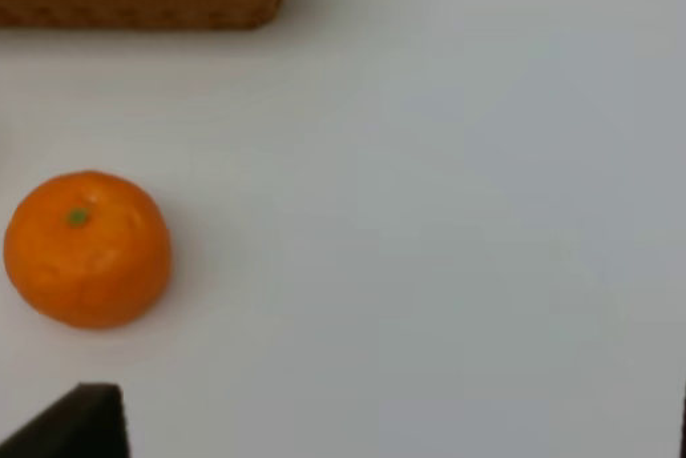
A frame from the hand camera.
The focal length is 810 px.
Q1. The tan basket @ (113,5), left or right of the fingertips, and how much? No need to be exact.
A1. left: 14 cm

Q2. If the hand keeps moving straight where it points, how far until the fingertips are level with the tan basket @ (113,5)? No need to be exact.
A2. approximately 37 cm

